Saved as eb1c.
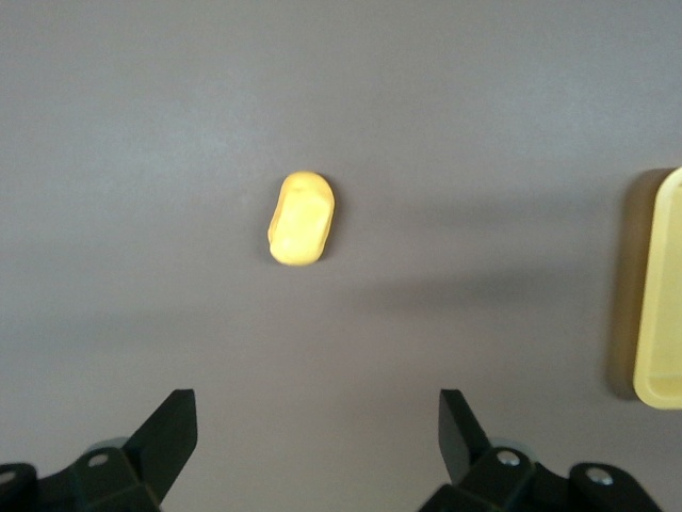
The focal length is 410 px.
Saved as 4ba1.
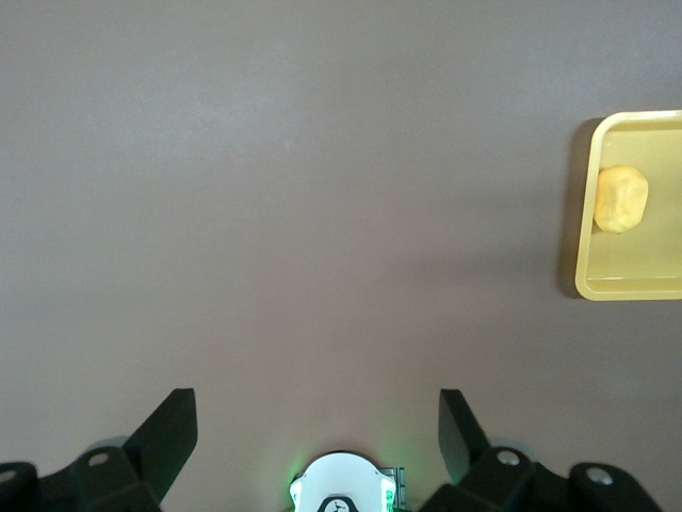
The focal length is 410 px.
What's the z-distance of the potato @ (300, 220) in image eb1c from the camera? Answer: The camera is 390 mm from the potato @ (300, 220) in image eb1c.
